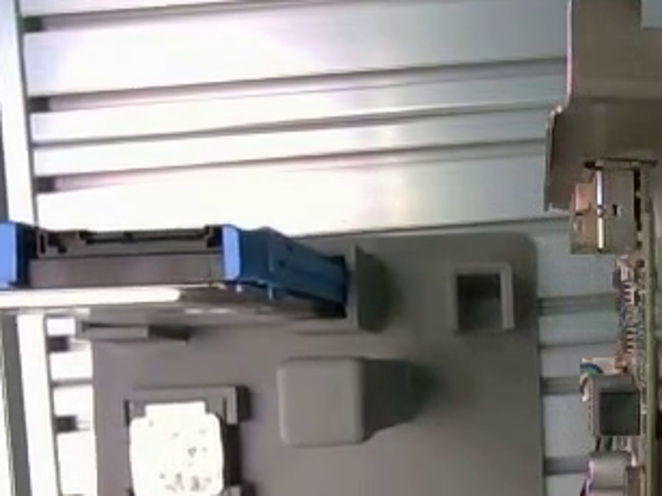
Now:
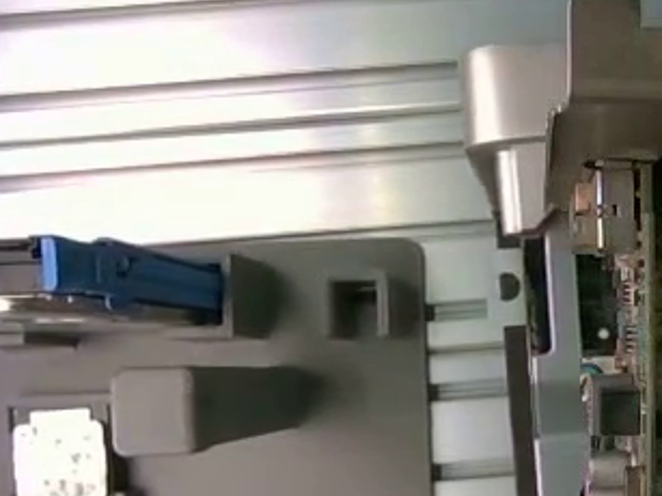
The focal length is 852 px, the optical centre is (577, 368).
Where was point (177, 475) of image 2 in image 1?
[290, 469]
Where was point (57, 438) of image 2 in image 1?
[173, 432]
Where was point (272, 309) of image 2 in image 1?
[385, 303]
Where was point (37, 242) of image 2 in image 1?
[216, 231]
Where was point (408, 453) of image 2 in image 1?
[517, 448]
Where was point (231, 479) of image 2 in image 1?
[344, 473]
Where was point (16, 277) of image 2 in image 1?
[188, 266]
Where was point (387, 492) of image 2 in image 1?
[499, 486]
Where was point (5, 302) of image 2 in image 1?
[176, 292]
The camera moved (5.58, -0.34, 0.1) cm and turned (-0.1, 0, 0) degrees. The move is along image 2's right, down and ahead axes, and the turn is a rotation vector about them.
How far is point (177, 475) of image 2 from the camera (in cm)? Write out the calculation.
Same point in image 1: (290, 469)
Lens distortion: small
Without the rotation = (290, 469) rotated by (0.1, 0, 0) degrees = (290, 467)
Shift in x = 290 − 177 = 113 px
Pixels from centre = 290 − 577 = -287 px
Depth = (focal length × move right − pixels from centre × move ahead) ÷ shift = (852 × 5.58 − (-287) × 0.1) ÷ 113 = (4754.16 − (-28.7)) ÷ 113 = 4782.86 ÷ 113 = 42.3 cm
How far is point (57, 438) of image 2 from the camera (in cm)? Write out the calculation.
Same point in image 1: (173, 432)
Lens distortion: too large to triangulate
Depth ≈ 40.0 cm
